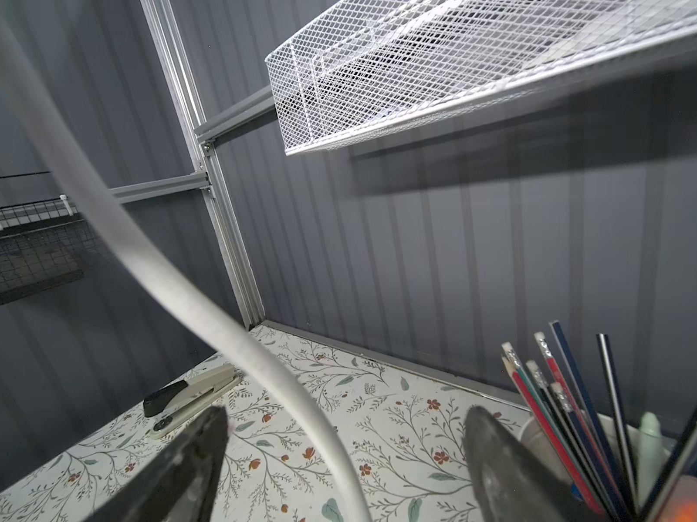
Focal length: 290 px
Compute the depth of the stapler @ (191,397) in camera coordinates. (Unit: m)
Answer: 0.510 metres
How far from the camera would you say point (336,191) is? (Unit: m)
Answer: 0.508 metres
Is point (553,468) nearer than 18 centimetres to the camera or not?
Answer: no
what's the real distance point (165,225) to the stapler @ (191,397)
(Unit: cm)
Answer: 36.3 centimetres
